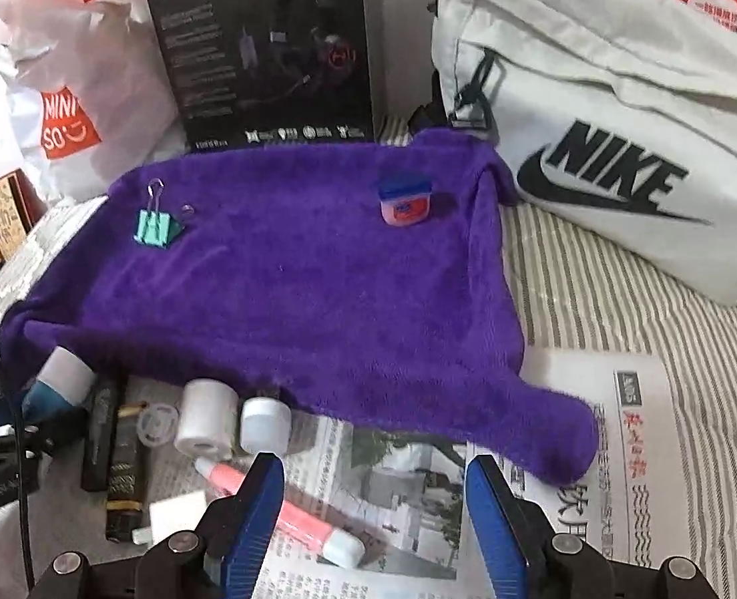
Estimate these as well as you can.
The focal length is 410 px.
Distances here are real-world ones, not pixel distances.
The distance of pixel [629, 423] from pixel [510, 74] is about 23.3 centimeters.
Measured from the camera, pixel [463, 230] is 27.9 centimeters away.
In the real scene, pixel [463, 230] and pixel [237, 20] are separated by 28.6 centimeters, point to point.
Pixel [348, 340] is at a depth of 22.4 centimeters.
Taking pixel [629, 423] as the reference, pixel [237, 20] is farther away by 13.4 centimeters.
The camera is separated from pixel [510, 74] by 24.4 centimeters.
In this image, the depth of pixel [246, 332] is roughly 23.4 centimeters.
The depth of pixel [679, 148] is 18.9 centimeters.
